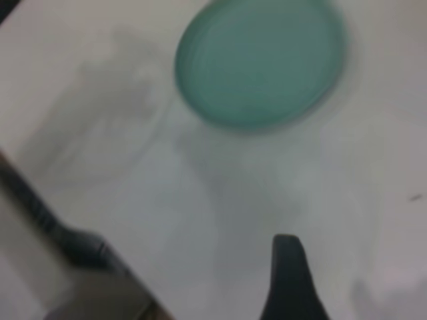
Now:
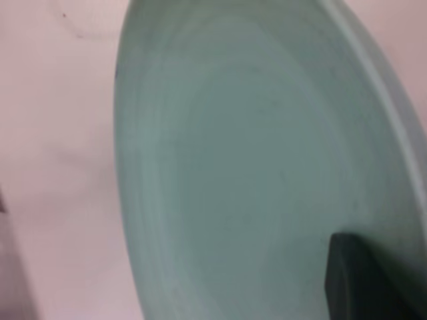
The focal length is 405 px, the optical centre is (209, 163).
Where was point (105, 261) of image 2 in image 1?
out of view
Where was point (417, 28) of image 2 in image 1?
out of view
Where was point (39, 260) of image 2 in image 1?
out of view
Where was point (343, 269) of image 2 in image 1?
on the gripper
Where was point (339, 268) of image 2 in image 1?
on the gripper
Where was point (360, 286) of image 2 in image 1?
on the gripper
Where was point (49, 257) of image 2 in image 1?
out of view
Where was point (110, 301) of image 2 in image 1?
out of view
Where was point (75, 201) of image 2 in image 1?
[222, 294]
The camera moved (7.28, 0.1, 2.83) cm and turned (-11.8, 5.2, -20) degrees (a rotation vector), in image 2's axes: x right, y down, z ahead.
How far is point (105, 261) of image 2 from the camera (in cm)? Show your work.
Match in image 1: out of view, so can't triangulate
Depth by eye ~ 37.0 cm
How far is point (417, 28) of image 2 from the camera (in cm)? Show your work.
Match in image 1: out of view, so can't triangulate
Depth by eye ~ 35.7 cm
